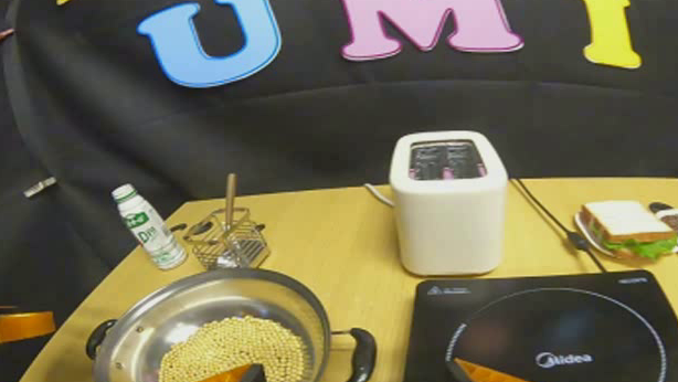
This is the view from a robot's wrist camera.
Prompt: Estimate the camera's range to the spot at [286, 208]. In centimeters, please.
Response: 70.7 cm.

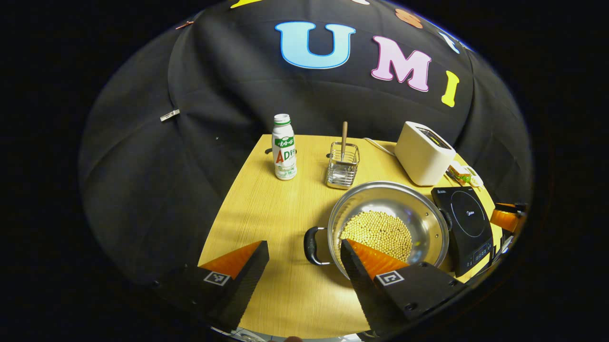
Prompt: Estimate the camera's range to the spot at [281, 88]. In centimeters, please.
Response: 54.7 cm.

